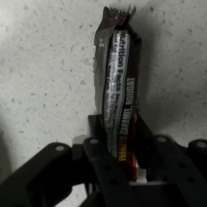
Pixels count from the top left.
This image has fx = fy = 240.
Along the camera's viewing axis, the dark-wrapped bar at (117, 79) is 5.4 inches out.
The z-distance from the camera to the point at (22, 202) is 3.2 inches.
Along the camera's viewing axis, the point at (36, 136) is 7.1 inches out.
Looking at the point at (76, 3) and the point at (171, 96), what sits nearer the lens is the point at (76, 3).
